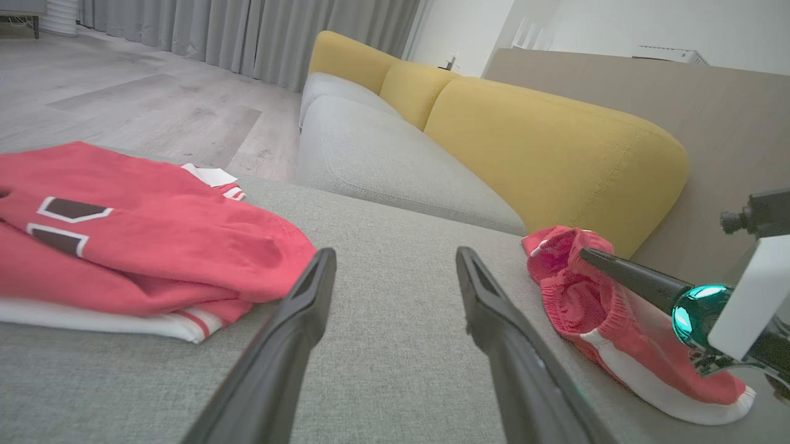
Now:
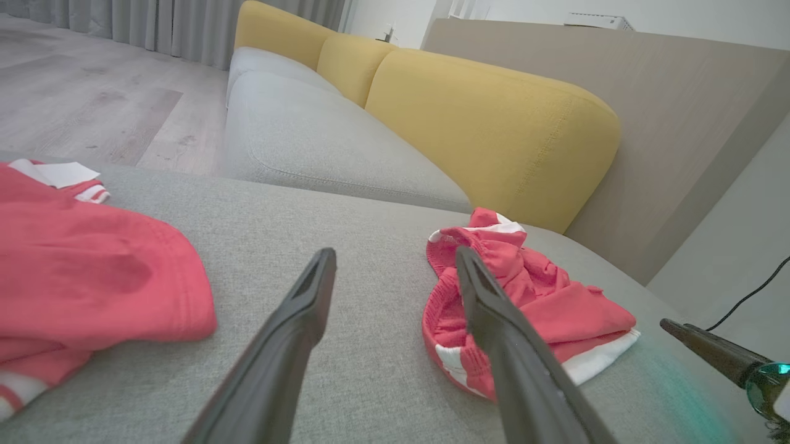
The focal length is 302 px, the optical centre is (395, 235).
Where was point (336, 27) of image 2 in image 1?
[400, 54]
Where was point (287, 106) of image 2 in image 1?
[358, 128]
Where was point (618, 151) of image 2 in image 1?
[686, 185]
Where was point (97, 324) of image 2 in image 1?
[261, 284]
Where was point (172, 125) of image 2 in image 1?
[252, 139]
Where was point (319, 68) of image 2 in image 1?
[382, 93]
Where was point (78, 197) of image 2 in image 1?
[224, 195]
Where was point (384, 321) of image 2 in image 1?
[452, 317]
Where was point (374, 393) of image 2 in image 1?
[446, 370]
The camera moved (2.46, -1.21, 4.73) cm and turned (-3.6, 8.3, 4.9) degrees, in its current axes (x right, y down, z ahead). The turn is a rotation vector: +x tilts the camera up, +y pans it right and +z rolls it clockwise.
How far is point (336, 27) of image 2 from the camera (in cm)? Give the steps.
Same point in image 1: (400, 54)
Lens distortion: small
With the camera's turn undone = (400, 54) rotated by (3.6, -8.3, -4.9) degrees = (338, 27)
Parallax in x = 338 - 336 = 2 px, too small to triangulate
Estimated depth ~ 316.3 cm
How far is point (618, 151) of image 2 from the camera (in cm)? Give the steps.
Same point in image 1: (686, 185)
Lens distortion: too large to triangulate
Estimated depth ~ 82.6 cm
